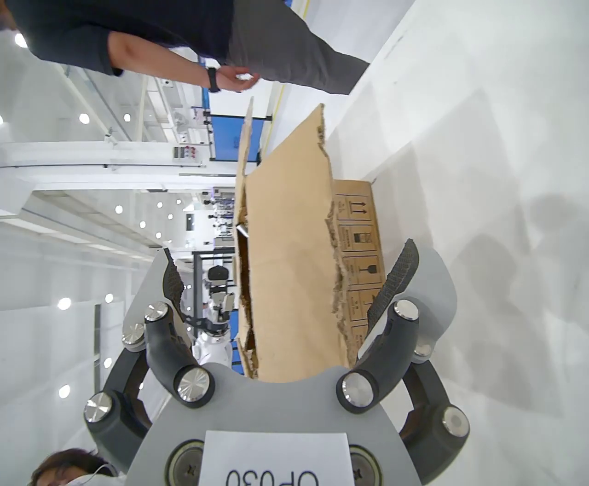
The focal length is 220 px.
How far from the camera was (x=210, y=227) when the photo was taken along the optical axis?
20.424 feet

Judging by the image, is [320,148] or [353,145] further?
[353,145]

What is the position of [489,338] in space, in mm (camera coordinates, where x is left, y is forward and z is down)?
(-148, 145, 74)

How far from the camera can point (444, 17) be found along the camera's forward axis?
0.523ft

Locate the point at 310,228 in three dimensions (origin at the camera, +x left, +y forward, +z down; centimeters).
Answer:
(-1.8, 15.0, -0.4)

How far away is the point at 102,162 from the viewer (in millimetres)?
3550

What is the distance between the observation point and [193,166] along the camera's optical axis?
427.1 centimetres

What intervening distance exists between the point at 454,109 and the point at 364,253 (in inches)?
6.28

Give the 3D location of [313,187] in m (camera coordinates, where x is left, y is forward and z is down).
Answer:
(-0.020, 0.149, -0.032)

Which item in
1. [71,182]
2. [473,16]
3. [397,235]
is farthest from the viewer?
[71,182]

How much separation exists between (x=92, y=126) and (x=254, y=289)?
618.4 cm

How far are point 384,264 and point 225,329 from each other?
431mm

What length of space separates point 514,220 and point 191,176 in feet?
15.291

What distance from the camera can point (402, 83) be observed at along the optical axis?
0.213 meters

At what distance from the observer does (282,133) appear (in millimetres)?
3316

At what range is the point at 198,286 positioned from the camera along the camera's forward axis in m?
1.468

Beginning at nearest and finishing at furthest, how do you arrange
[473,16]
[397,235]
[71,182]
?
1. [473,16]
2. [397,235]
3. [71,182]

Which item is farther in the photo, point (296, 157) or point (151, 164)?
point (151, 164)

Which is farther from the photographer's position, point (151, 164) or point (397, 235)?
point (151, 164)

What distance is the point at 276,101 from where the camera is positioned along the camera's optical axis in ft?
11.698

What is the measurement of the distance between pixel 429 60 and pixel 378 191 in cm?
13.2

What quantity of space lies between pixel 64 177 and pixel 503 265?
4.955m

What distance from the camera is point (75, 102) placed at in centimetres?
390.3
